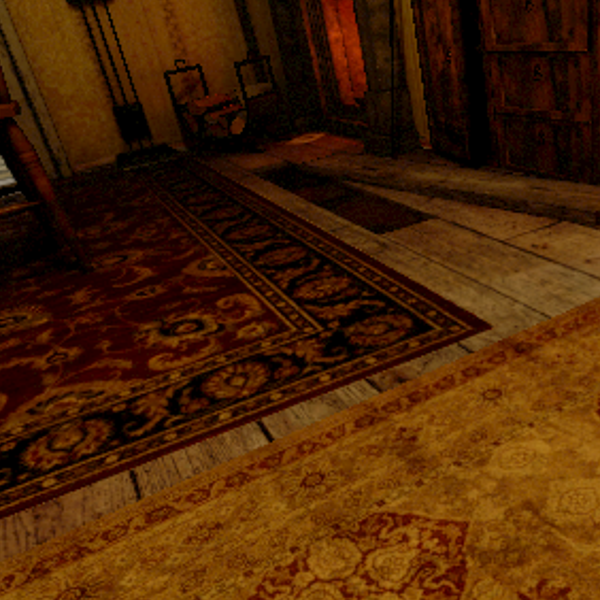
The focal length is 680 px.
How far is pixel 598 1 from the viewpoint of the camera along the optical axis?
2109mm

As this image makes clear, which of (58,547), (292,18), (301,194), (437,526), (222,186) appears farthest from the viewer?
(292,18)

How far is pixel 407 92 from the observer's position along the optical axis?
358cm

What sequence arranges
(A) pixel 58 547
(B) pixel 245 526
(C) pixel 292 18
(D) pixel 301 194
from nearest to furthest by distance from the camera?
(B) pixel 245 526
(A) pixel 58 547
(D) pixel 301 194
(C) pixel 292 18

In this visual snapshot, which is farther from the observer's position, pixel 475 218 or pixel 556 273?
pixel 475 218

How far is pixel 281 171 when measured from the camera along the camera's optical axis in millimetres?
3846

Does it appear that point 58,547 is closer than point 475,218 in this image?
Yes

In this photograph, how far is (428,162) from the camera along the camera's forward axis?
3.07 m

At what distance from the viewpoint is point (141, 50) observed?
476 cm

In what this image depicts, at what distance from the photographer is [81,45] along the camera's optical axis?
4664 mm

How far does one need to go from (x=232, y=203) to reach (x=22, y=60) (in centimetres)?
206

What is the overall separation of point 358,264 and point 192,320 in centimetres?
51

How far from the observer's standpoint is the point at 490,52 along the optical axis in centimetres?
277

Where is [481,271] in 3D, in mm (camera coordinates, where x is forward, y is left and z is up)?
(1878, -514, 81)

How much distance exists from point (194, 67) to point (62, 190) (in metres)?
1.15

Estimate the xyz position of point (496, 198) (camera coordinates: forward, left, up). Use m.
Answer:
(2.38, -0.70, 0.36)

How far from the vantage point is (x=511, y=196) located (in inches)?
91.8

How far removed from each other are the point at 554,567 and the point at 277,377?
83 centimetres

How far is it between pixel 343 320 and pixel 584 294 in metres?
0.61

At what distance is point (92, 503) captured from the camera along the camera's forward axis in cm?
127

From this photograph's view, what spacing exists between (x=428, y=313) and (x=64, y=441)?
84 cm

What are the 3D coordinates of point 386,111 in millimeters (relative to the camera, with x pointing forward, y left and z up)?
(3575, -461, 940)
